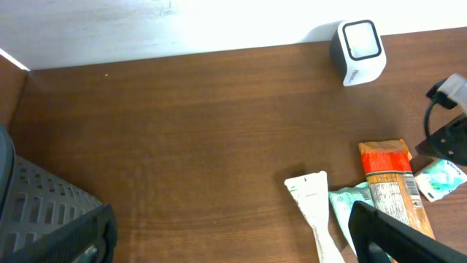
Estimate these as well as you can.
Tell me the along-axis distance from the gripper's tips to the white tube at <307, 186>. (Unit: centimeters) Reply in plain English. Along the tool axis, the white tube at <307, 186> sits beyond the tool tip by 27.7 centimeters.
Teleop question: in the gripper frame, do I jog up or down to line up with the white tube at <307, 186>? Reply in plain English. To aim directly at the white tube at <307, 186>, the end effector must shift, in its own frame, down.
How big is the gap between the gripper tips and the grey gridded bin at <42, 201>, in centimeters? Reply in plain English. The distance separating the grey gridded bin at <42, 201> from the fingertips is 29.0 centimeters.
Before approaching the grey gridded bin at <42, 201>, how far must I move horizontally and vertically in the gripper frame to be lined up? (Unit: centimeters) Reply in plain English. The sideways and vertical offset from the gripper's axis to the grey gridded bin at <42, 201> is 22.4 centimeters to the left and 12.2 centimeters down.
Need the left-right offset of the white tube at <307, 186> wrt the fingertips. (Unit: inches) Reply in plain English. The horizontal offset in the image from the tool tip to the white tube at <307, 186> is 5.3 inches to the right.
